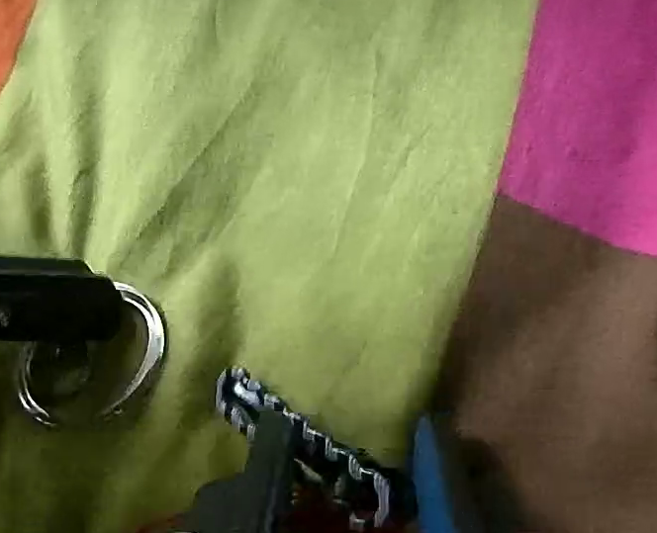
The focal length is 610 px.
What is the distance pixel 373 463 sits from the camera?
10.8 cm

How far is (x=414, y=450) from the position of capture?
0.347ft

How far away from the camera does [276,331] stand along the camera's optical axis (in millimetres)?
146

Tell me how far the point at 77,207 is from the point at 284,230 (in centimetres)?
7.5

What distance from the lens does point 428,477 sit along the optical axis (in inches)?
3.69

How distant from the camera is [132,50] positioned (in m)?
0.200

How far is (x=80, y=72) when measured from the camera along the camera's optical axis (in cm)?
21.2

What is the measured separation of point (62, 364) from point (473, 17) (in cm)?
14.2

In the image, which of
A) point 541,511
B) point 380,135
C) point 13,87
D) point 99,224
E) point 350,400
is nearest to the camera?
point 541,511

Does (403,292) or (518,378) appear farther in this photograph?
(403,292)

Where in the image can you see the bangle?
[90,382]

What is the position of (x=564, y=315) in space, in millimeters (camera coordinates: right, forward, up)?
(47, 115, -10)

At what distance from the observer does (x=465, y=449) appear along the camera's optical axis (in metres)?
0.109

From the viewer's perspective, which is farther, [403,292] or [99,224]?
[99,224]

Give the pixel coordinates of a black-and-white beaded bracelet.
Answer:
(313, 451)

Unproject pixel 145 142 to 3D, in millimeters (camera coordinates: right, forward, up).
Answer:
(-59, 187, 40)

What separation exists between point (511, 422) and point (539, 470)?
0.037 ft

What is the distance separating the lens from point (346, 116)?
15.6 cm

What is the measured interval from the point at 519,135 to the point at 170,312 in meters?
0.098
